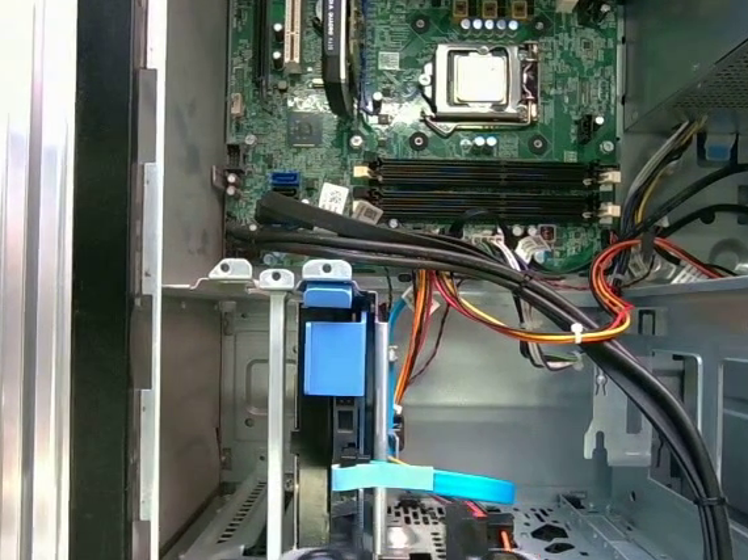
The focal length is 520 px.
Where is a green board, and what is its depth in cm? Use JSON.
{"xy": [578, 55], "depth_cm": 32.8}
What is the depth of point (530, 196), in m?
0.32
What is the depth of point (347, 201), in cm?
25.9
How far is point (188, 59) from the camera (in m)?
0.26
